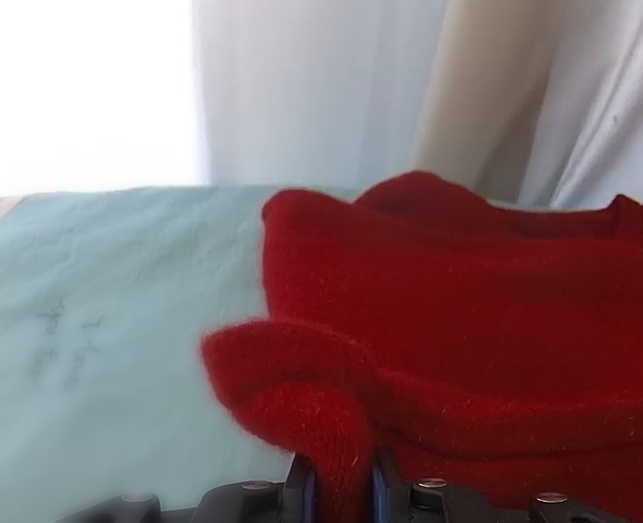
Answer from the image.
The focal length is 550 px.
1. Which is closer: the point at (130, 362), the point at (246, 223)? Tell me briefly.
Looks like the point at (130, 362).
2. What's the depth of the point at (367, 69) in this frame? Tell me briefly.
Close to 0.435 metres.
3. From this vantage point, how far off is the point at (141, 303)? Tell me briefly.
0.348 metres.
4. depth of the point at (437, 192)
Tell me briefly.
Roughly 0.398 metres from the viewpoint.
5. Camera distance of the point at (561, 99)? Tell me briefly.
0.424 metres.
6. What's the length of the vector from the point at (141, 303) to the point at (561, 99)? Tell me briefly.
Best guess: 0.371 metres.
